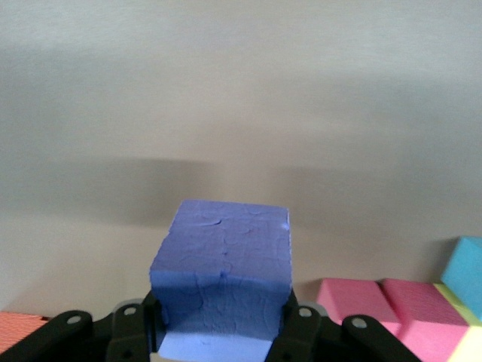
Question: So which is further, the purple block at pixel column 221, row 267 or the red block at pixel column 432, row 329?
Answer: red block

